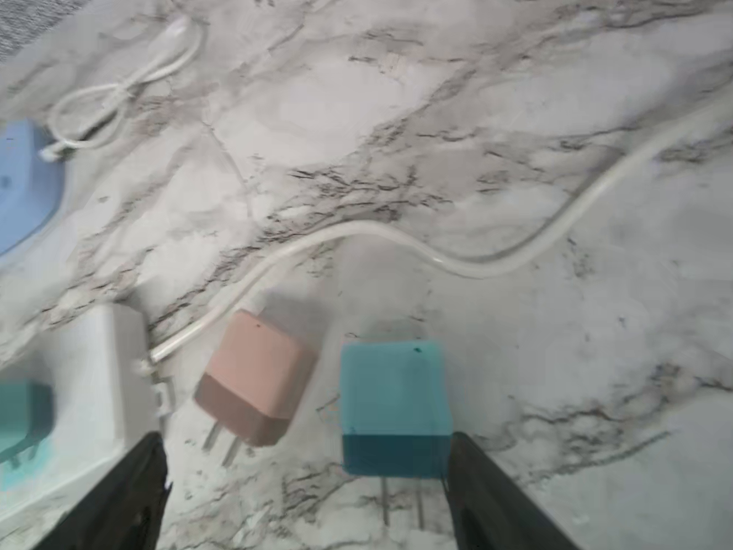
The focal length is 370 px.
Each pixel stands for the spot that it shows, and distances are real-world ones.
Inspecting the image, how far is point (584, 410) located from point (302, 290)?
0.133 meters

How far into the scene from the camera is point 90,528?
0.061 metres

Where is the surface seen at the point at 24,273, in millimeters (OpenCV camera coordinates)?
(-277, 0, 262)

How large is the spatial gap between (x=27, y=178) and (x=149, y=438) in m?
0.293

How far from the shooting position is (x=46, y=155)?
272 mm

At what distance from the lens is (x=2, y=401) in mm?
152

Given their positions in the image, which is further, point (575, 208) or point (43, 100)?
point (43, 100)

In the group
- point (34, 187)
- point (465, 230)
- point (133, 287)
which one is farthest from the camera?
point (34, 187)

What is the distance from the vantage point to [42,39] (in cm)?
38.2

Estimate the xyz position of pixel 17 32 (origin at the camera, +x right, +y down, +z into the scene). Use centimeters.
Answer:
(-42.7, -27.7, 37.6)

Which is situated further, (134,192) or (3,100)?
(3,100)

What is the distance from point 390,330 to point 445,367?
2.9cm

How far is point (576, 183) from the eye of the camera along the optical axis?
0.619 ft

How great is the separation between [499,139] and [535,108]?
2.4 cm

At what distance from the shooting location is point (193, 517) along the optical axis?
0.179m

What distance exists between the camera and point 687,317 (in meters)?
0.163

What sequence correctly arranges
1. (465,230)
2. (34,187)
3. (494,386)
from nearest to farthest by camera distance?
(494,386) → (465,230) → (34,187)

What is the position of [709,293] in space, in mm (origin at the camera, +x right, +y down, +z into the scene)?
(129, 6, 164)

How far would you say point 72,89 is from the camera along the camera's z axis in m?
0.331

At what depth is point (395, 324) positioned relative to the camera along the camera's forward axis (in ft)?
0.613

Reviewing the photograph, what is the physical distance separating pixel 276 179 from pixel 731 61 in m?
0.231

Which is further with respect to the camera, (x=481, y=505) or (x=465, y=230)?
(x=465, y=230)

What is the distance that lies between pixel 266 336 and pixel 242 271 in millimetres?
61
